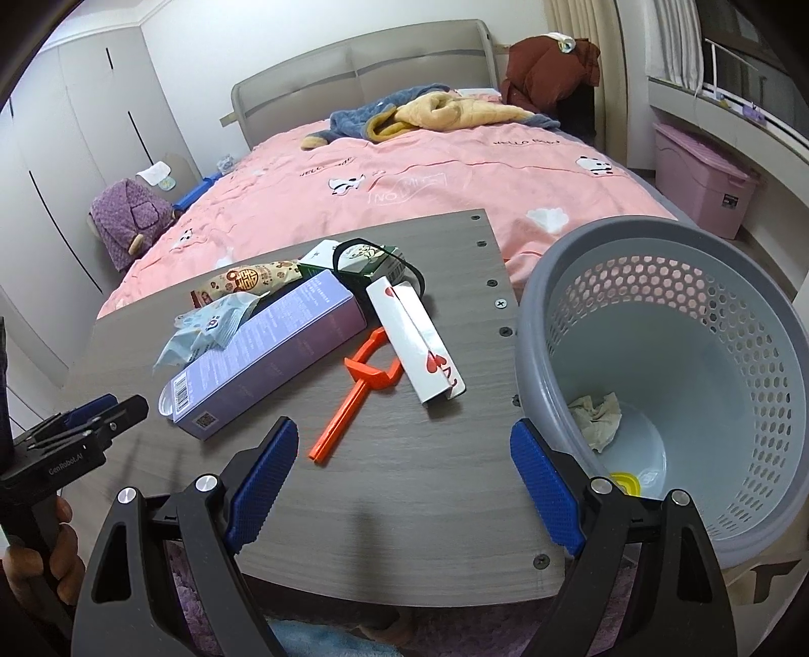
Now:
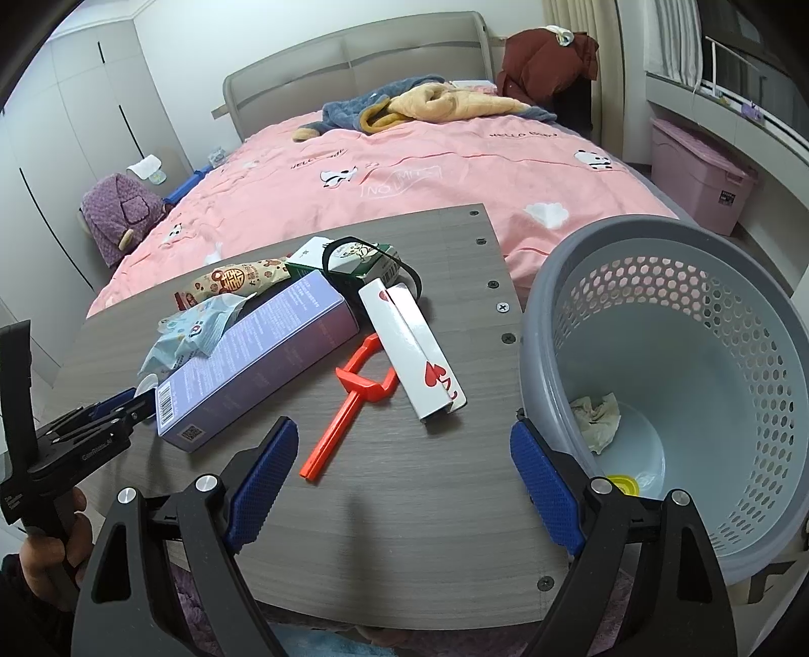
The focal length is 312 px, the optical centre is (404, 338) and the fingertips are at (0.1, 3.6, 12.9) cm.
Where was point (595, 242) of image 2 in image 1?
[590, 241]
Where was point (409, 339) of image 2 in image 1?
[413, 332]
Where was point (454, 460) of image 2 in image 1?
[453, 442]
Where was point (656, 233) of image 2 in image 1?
[651, 233]
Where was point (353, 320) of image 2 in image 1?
[361, 314]
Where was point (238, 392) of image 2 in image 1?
[251, 382]
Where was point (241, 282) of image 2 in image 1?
[255, 282]
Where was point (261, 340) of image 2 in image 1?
[275, 333]
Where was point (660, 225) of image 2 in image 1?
[655, 225]
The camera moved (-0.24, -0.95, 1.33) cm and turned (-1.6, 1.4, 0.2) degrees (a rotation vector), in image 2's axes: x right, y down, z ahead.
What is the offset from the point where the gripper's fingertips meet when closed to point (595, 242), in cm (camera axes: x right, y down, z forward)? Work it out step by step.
In image 1: (590, 241)
Lens distortion: too large to triangulate
Estimated depth ~ 18.6 cm
Right of the camera ~ 13.8 cm
Down from the camera ~ -7.0 cm
From the fingertips = (right, down, depth) - fingertips = (13.8, -7.0, 18.6) - (0.1, 3.6, 12.9) = (13.7, -10.6, 5.7) cm
Between the fingers? no
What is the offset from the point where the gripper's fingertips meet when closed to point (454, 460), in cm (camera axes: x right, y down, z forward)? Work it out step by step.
In image 1: (453, 442)
Lens distortion: small
Without the rotation = (453, 442) rotated by (1.6, -1.4, -0.2) degrees = (445, 432)
Shift in y = 432 - 460 = -28 px
Pixels from centre = 432 - 338 = 94 px
Depth = (focal length * move down - pixels from centre * move ahead) / shift = (312 * (-0.95) - 94 * 1.33) / (-28) = (-296.4 - 125.02) / (-28) = -421.42 / (-28) = 15.1 cm
Right of the camera ~ 2.6 cm
Down from the camera ~ 6.2 cm
From the fingertips = (right, down, depth) - fingertips = (2.6, 6.2, 15.1) - (0.1, 3.6, 12.9) = (2.5, 2.6, 2.2) cm
Between the fingers? no
